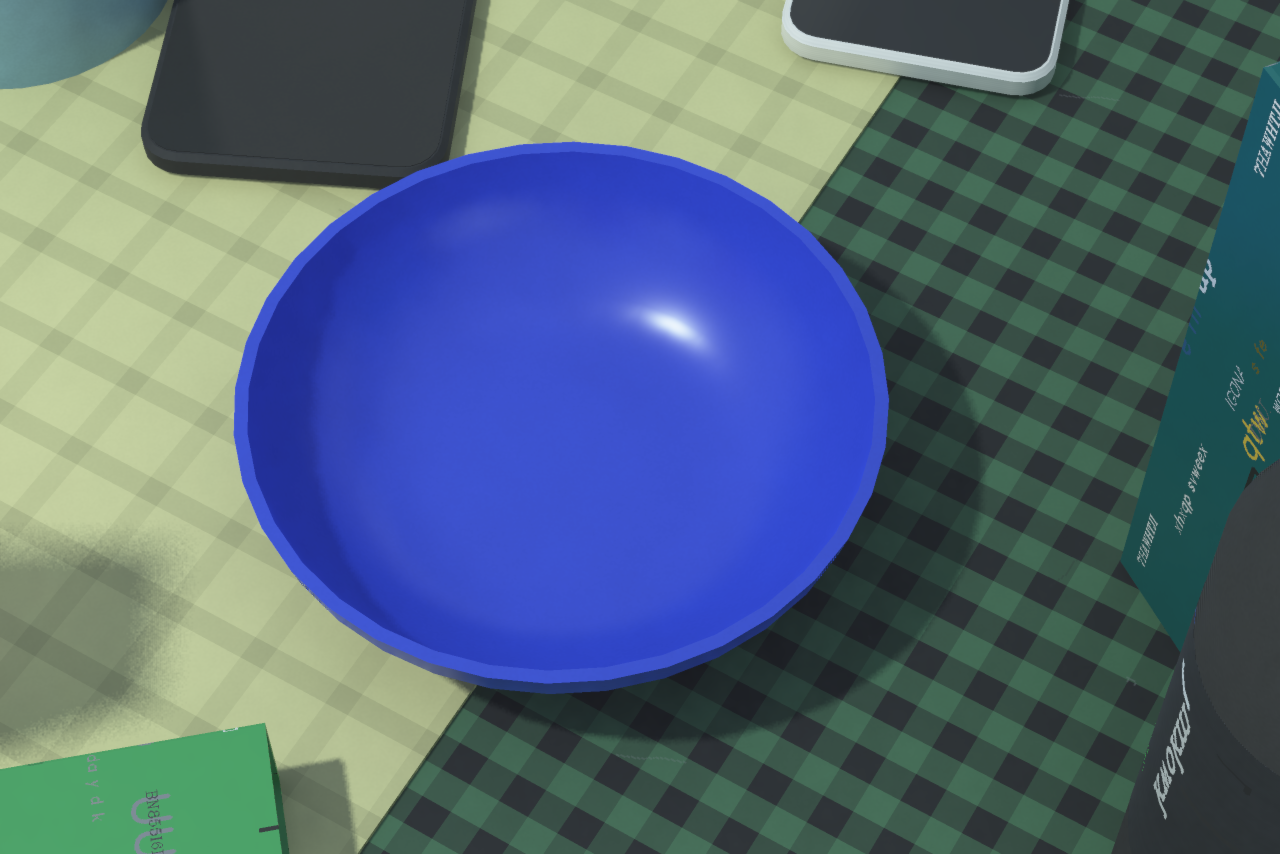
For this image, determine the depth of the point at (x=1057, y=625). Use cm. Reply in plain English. It's 58.4 cm away.
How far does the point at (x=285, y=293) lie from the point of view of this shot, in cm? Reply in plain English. It's 58.8 cm away.
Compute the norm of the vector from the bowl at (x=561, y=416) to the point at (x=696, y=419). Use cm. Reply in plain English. I'd say 3.2 cm.
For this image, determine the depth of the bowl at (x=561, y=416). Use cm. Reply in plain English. The depth is 61.0 cm.
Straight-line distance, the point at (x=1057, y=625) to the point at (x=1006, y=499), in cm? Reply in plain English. Estimated: 3.4 cm.
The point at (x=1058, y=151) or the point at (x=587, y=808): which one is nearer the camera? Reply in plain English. Looks like the point at (x=587, y=808).
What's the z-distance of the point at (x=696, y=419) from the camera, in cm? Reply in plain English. 60.9 cm or so.
